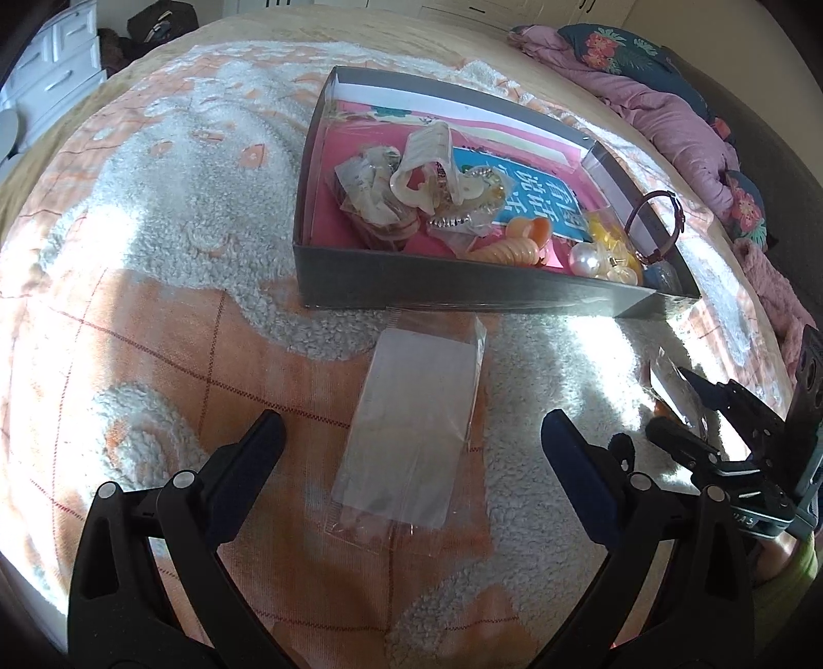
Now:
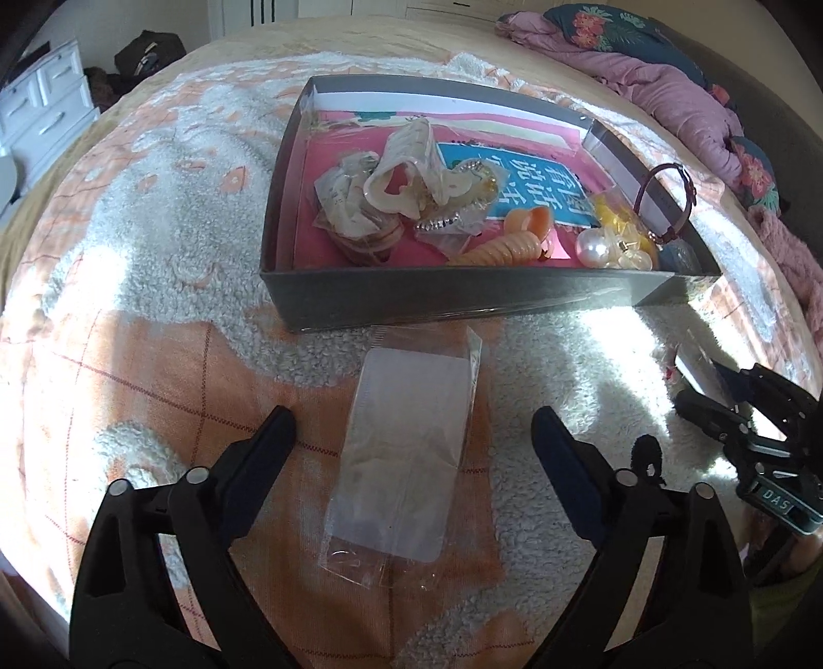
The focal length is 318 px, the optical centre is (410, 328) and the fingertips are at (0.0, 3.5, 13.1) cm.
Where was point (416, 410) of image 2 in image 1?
[427, 388]
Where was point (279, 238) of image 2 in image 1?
[305, 215]
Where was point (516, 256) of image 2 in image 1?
[517, 259]
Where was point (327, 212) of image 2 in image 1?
[352, 198]
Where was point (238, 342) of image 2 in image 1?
[252, 312]
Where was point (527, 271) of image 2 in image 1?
[526, 273]
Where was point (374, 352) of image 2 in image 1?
[389, 331]
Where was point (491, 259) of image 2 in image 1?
[495, 259]
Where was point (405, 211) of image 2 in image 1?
[423, 206]
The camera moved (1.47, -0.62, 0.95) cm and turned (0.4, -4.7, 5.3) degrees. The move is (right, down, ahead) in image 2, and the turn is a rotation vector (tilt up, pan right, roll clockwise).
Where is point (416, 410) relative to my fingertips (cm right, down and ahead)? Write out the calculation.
In image 1: (427, 388)
Lens distortion: small
With the camera's turn undone = (427, 388) rotated by (-0.4, 4.7, -5.3) degrees = (459, 388)
Disparity in x = 459 - 416 = 43 px
Pixels from centre = 459 - 410 = 49 px
Depth = (focal length * move right - pixels from centre * move ahead) / disparity = (318 * 1.47 - 49 * 0.95) / 43 = (467.46 - 46.55) / 43 = 420.91 / 43 = 9.8 cm
Right of the camera = (x - centre x) * depth / focal length = (416 - 410) * 9.8 / 318 = 0.2 cm
Down from the camera = (y - centre y) * depth / focal length = (410 - 328) * 9.8 / 318 = 2.5 cm
From the fingertips = (right, down, depth) - fingertips = (0.2, 2.5, 9.8) - (0.0, 3.5, 13.1) = (0.2, -1.0, -3.3) cm
Would the fingertips close on that exact spot? maybe
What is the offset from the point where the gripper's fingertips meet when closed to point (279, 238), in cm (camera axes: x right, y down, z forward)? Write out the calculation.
In image 1: (305, 215)
Lens distortion: small
With the camera's turn undone = (305, 215) rotated by (-0.4, 4.7, -5.3) degrees = (324, 229)
Disparity in x = 324 - 279 = 45 px
Pixels from centre = 324 - 410 = -86 px
Depth = (focal length * move right - pixels from centre * move ahead) / disparity = (318 * 1.47 - (-86) * 0.95) / 45 = (467.46 - (-81.7)) / 45 = 549.16 / 45 = 12.2 cm
Right of the camera ~ -5.6 cm
Down from the camera ~ -3.8 cm
From the fingertips = (right, down, depth) - fingertips = (-5.6, -3.8, 12.2) - (0.0, 3.5, 13.1) = (-5.6, -7.3, -0.9) cm
Would the fingertips close on that exact spot? no
